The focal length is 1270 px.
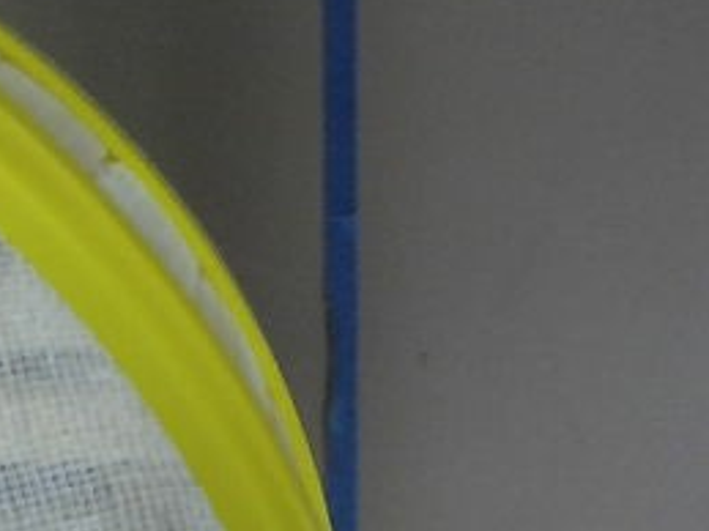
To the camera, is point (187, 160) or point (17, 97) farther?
point (187, 160)

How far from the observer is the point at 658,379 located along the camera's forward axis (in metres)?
0.39

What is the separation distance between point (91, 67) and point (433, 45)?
99 millimetres

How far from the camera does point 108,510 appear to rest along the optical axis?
0.484 ft

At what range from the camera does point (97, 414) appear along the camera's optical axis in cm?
14.5

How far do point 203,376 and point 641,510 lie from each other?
30.3 centimetres

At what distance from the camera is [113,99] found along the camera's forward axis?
1.181ft

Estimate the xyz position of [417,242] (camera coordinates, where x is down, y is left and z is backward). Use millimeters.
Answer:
(-7, -18, -376)

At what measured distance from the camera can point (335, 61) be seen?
36.9 centimetres

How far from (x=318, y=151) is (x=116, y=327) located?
0.26 metres

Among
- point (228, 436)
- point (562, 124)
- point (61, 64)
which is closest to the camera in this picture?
point (228, 436)

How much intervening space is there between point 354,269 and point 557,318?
63mm

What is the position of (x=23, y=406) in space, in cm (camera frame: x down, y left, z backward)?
(1.7, 3.9, -14.6)

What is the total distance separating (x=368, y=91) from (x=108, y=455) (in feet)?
0.78

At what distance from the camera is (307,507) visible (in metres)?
0.12

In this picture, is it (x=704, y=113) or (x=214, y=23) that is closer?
(x=214, y=23)

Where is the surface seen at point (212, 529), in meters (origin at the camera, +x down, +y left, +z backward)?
(0.031, 0.017, -0.146)

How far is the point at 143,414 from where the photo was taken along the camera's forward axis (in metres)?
0.14

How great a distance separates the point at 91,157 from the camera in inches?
4.76

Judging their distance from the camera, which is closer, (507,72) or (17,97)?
(17,97)

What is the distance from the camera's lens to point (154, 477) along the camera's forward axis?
146 mm

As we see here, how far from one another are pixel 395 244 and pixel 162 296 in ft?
0.86

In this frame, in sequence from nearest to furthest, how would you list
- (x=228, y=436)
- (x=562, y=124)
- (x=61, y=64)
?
(x=228, y=436), (x=61, y=64), (x=562, y=124)
